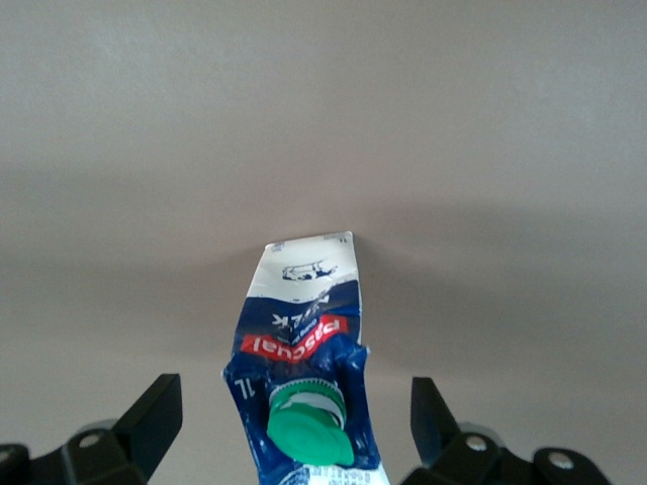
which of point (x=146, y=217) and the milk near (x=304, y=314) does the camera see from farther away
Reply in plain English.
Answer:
For point (x=146, y=217) versus the milk near (x=304, y=314), the deeper object is point (x=146, y=217).
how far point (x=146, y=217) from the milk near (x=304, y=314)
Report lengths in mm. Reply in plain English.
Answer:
Taking depth into account, point (x=146, y=217) and the milk near (x=304, y=314) are 198 mm apart.
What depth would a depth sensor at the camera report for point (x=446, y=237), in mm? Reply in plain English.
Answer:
Relative to the camera, point (x=446, y=237) sits at a depth of 332 mm.
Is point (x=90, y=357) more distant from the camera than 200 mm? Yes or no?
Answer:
Yes
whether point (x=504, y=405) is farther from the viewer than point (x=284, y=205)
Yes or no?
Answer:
Yes
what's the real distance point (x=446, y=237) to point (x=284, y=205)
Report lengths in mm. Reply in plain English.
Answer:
A string stretched from point (x=446, y=237) to point (x=284, y=205) would measure 139 mm.
